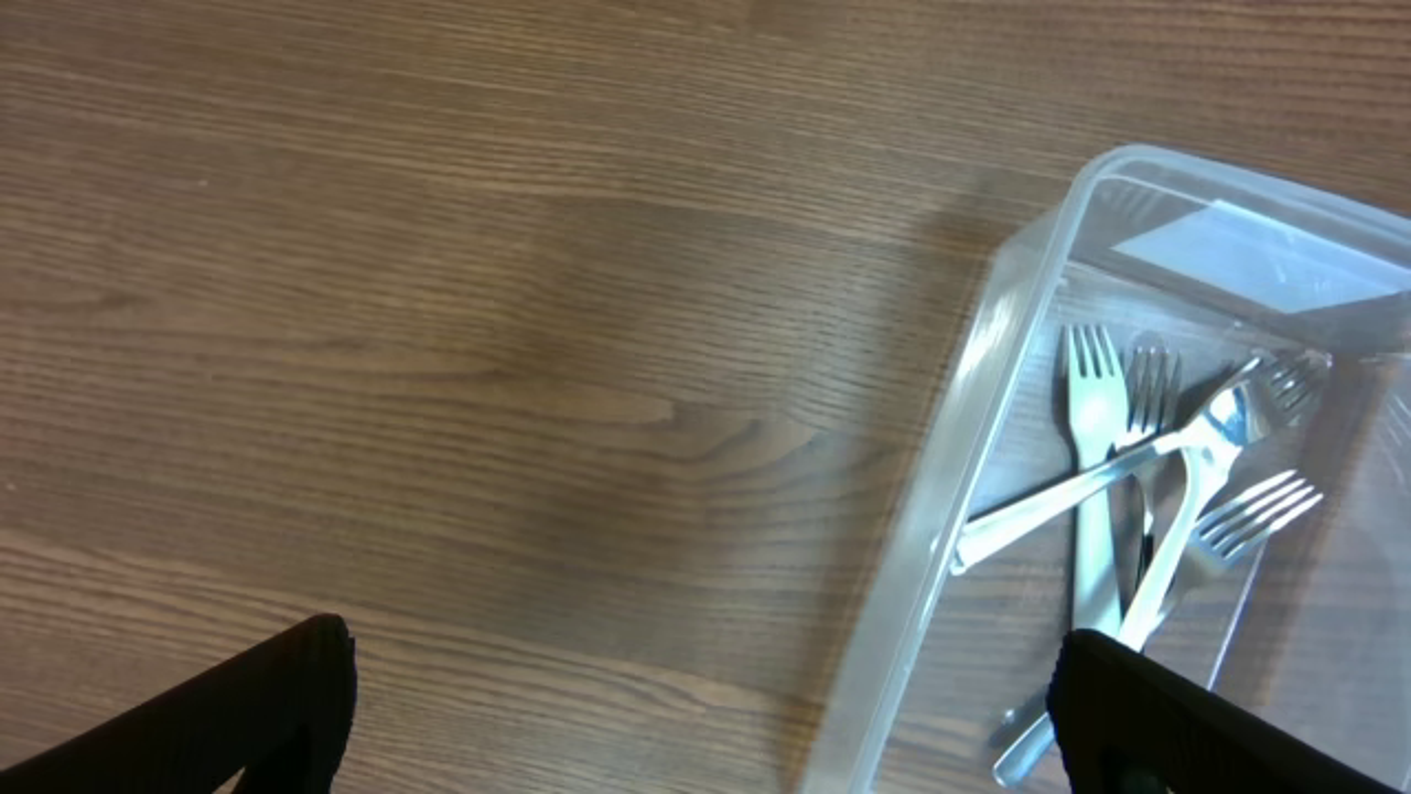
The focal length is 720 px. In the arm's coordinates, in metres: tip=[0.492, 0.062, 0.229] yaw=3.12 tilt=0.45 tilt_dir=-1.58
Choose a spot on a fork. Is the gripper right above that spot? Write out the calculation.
Fork: at (1237, 528)
Going straight down, the gripper lands at: (708, 471)
Error right in the image ≈ 0.245 m
Error up in the image ≈ -0.024 m
Image right, in the arm's axes = (cos(yaw), sin(yaw)) = (cos(3.12), sin(3.12)) = (-1.000, 0.022)
Image up, in the arm's axes = (-sin(yaw), cos(yaw)) = (-0.022, -1.000)
Move = error right · image right + error up · image up = 0.245 · (-1.000, 0.022) + (-0.024) · (-0.022, -1.000) = (-0.244, 0.029) m
Goal = tip + move = (0.492, 0.062) + (-0.244, 0.029) = (0.248, 0.091) m
Length of the move = √((-0.244)² + 0.029²) = 0.246 m
Lined up (within 0.02 m)? 0.246 ≥ 0.02, so no
